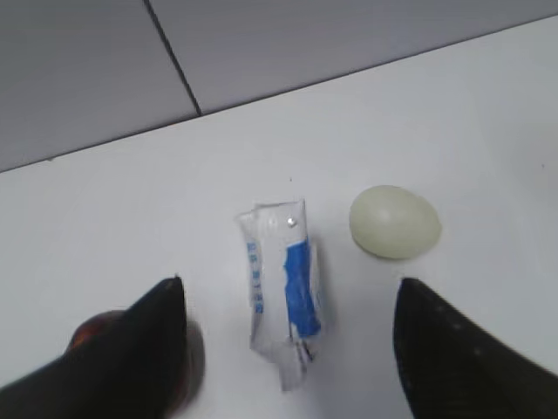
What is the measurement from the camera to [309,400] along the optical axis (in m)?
0.23

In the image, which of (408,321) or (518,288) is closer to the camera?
(408,321)

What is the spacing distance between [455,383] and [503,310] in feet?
0.61

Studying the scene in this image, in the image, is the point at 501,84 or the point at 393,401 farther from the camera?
the point at 501,84

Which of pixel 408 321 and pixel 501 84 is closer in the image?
pixel 408 321

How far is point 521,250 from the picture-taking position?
0.26m

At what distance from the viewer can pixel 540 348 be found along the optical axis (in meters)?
0.23

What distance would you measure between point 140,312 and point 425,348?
6.4 cm

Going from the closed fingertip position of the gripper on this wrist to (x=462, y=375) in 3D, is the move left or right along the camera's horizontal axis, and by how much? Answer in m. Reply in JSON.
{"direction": "right", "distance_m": 0.031}

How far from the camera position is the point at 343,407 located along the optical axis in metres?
0.23

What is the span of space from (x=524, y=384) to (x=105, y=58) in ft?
1.01

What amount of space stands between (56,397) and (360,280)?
0.697 ft

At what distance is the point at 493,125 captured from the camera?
304 millimetres

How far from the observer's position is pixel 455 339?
0.09 m

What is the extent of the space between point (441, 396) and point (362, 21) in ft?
0.94

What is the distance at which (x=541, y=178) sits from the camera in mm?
279

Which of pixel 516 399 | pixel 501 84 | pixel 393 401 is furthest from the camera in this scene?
pixel 501 84

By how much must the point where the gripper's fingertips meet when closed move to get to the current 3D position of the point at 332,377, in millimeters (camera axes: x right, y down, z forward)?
(26, 67, 118)

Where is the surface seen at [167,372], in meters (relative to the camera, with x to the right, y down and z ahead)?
(-0.028, 0.042, 0.105)

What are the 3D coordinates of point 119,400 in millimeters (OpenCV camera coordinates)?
(-29, 36, 78)

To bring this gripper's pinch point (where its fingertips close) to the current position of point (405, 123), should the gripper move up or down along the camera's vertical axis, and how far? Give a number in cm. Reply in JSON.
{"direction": "up", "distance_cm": 8.7}

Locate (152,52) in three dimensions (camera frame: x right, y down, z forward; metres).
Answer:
(-0.092, -0.102, 0.305)

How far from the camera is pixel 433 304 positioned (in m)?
0.10

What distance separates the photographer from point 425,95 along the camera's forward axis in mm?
327

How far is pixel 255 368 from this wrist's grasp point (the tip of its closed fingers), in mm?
144

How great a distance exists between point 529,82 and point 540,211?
4.29 inches

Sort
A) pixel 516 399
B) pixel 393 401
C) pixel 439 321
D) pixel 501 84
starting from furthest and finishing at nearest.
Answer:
pixel 501 84
pixel 393 401
pixel 439 321
pixel 516 399
